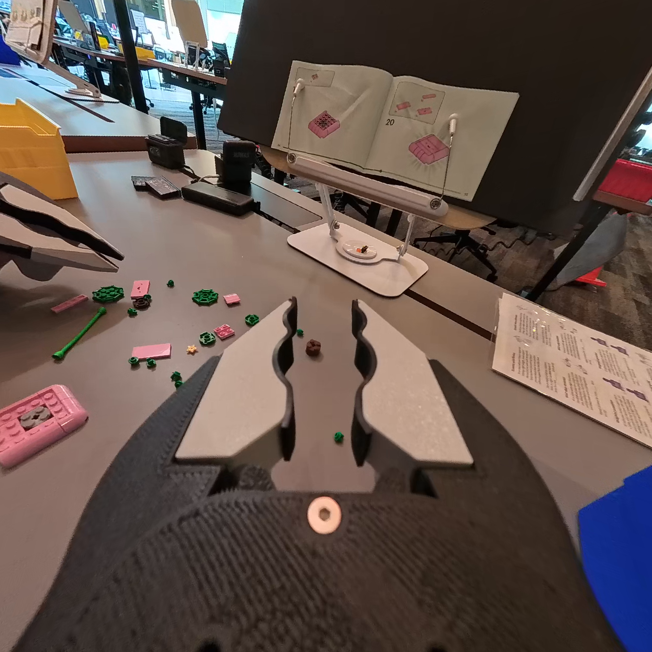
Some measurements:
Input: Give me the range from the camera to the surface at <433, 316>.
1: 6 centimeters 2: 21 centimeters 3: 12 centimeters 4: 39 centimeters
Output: 4
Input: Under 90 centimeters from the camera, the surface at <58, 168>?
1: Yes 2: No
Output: 1
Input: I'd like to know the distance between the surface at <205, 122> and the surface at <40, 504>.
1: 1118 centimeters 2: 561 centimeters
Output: 2
